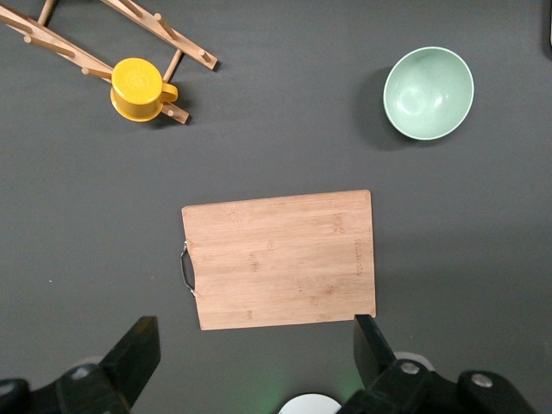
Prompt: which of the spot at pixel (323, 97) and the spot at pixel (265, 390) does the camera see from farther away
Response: The spot at pixel (265, 390)

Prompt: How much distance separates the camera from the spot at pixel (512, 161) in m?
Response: Around 0.568 meters

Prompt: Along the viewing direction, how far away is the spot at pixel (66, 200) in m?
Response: Around 0.606 meters

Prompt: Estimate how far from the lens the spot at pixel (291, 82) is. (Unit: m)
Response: Around 0.558 meters

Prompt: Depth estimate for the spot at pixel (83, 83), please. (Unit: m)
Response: Around 0.568 meters

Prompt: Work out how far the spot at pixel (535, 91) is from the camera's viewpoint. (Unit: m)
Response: Around 0.547 meters

